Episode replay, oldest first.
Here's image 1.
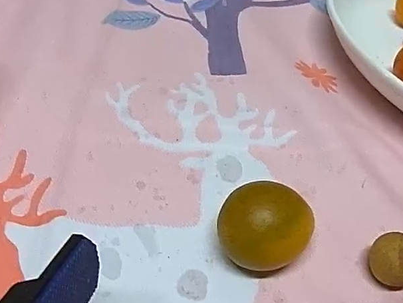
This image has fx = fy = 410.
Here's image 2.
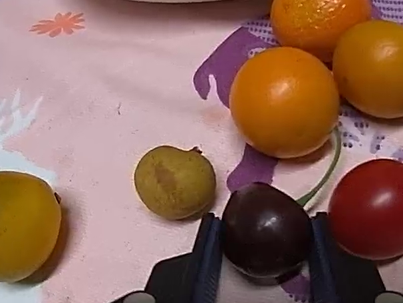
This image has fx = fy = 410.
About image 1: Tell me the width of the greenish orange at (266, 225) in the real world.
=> About 1.5 inches.
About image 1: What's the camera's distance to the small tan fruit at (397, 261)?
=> That's 6.5 inches.
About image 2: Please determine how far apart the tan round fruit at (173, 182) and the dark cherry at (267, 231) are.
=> I get 1.4 inches.
